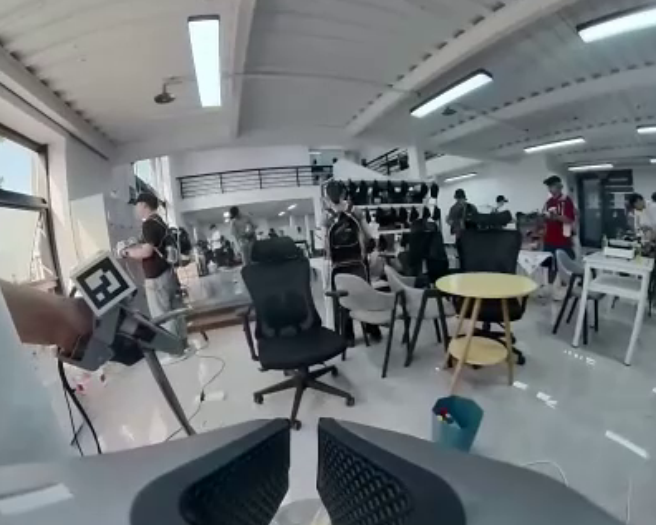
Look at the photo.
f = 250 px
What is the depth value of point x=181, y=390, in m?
1.59 m

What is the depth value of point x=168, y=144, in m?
3.17 m

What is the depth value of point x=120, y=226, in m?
2.25 m

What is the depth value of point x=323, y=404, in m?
1.45 m

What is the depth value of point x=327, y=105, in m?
3.31 m

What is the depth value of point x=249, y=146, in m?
3.65 m

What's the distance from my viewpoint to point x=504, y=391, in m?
1.35 m

